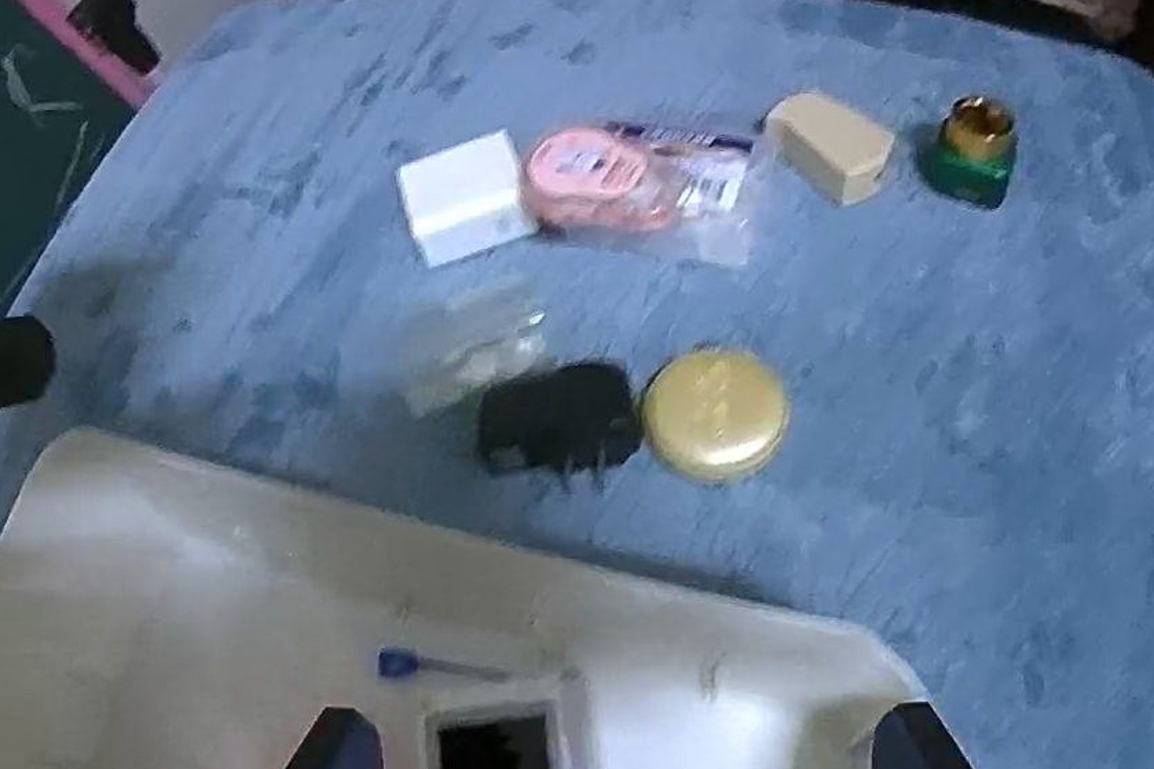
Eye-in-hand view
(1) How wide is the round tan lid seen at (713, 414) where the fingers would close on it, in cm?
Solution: about 5.3 centimeters
